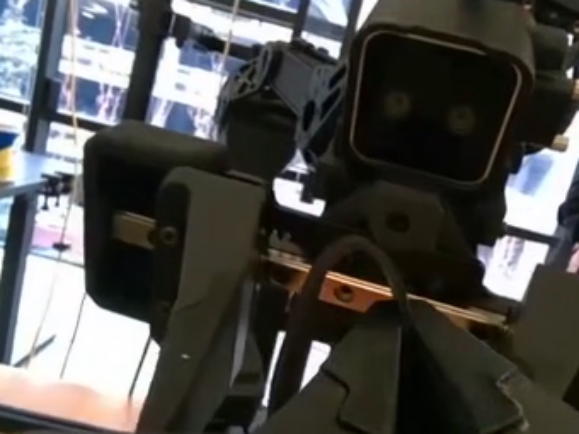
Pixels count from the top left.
What's the camera depth reading for the spot at [97, 223] (metres)?
around 0.174 metres
Which of the spot at [327, 11] and the spot at [377, 278] is at the front, depth-wise?
the spot at [377, 278]
How much is the distance from the spot at [530, 198] to the spot at [327, 11] (metres)?
around 1.618 metres
If I'm looking through this camera, how far away is the spot at [295, 89] (metres)?
around 0.405 metres
Tell me the distance from the viewpoint to the spot at [411, 172]. Measure in metres.
around 0.164 metres
How much distance lies between the spot at [97, 223] and the spot at [295, 89], point to point (metres)?
around 0.257 metres
Under 0.2 metres from the camera, the spot at [123, 199]?
yes
quick q: the spot at [530, 198] under 1.6 metres from the cam?
no
